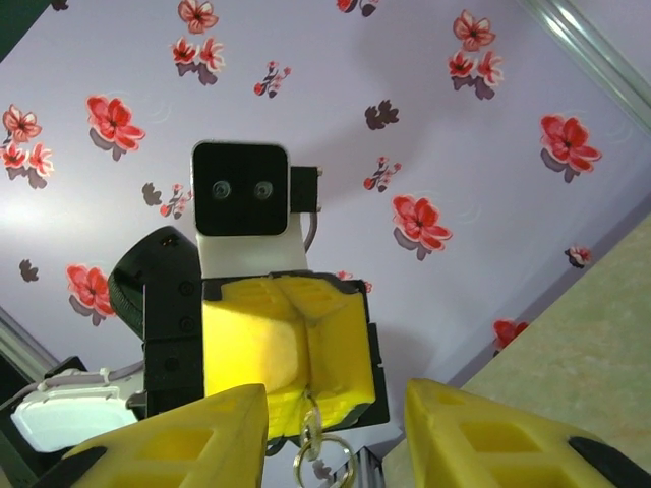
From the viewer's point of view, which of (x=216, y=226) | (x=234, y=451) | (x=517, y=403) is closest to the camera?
(x=234, y=451)

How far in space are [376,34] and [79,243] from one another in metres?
0.630

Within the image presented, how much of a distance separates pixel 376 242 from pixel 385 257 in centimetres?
3.0

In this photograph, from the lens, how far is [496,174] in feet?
2.181

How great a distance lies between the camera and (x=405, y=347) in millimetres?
697

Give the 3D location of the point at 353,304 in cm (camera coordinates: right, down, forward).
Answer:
(0.7, 1.8, 11.9)

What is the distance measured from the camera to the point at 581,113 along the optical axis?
0.649 m

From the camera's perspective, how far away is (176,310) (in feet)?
0.541

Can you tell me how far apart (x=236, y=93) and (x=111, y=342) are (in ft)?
1.636

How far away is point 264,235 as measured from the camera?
0.182m

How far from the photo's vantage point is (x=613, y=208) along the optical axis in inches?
25.95

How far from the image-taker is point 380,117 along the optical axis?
2.179 ft

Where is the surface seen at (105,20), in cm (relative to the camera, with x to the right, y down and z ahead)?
(-37.8, -37.9, 66.3)

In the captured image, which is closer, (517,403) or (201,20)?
(517,403)

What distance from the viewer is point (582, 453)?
59 mm

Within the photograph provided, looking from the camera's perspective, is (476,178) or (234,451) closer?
(234,451)

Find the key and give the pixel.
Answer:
(310,432)

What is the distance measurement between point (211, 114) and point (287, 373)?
2.158ft
